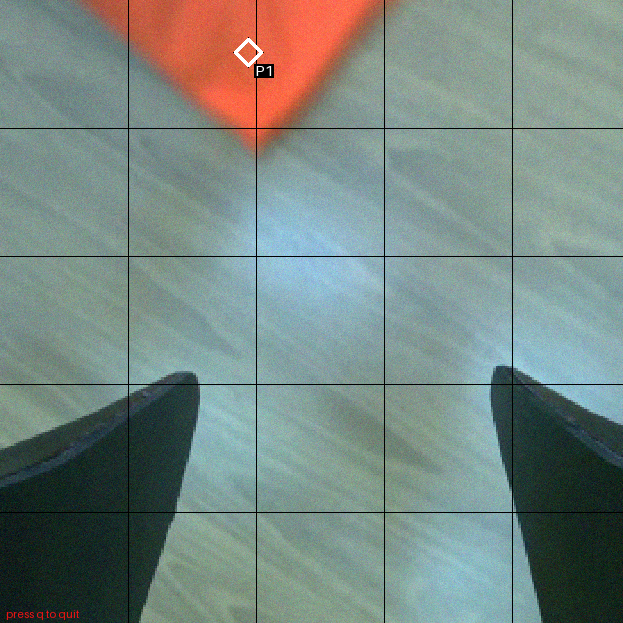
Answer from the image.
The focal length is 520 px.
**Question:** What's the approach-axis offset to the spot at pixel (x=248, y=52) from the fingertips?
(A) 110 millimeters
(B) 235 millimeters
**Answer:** B

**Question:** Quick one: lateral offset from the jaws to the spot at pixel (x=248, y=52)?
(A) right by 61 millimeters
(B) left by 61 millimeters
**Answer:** B

